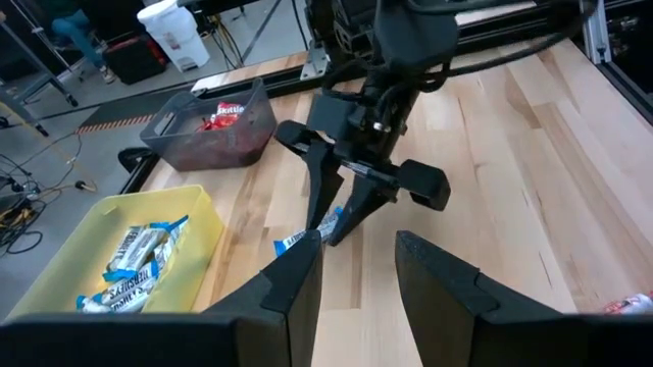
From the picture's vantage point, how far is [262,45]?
3.228 m

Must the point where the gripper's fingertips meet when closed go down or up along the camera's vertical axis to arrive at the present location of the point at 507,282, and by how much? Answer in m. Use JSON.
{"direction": "down", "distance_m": 0.066}

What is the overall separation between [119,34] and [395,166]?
174.36 inches

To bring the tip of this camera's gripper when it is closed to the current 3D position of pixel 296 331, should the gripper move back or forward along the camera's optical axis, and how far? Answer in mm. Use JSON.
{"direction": "back", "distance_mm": 43}

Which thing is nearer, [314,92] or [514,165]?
[514,165]

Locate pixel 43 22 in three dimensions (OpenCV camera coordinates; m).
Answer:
(-2.990, -1.710, 3.421)

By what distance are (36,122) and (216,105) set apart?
4458mm

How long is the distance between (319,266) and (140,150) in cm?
63.2

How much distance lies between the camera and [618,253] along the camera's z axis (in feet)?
0.914

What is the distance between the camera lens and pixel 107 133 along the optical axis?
3.052m

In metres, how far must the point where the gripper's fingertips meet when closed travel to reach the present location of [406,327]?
0.217

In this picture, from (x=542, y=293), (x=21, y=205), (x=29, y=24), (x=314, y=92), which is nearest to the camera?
(x=542, y=293)

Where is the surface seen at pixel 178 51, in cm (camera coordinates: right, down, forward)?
(-157.6, -140.6, 341.4)

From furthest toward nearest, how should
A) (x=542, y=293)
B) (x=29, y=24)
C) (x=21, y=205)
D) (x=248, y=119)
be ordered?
(x=29, y=24) → (x=21, y=205) → (x=248, y=119) → (x=542, y=293)

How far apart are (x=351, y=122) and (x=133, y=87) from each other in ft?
13.928

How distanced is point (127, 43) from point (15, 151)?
157.7 centimetres

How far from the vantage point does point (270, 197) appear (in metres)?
0.461

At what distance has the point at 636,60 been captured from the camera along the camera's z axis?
532mm

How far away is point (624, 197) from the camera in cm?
31.0

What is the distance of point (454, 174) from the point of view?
15.37 inches

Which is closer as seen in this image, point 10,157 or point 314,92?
point 314,92

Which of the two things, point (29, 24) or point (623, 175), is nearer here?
point (623, 175)

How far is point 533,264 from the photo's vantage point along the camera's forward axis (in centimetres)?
29.4

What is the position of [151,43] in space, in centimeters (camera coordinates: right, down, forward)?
(-188.5, -151.7, 346.8)

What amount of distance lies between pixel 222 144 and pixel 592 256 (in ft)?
1.516

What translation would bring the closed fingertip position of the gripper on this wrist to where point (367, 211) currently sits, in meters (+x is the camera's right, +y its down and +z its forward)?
(0.027, 0.005, 0.211)

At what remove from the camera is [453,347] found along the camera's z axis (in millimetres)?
67
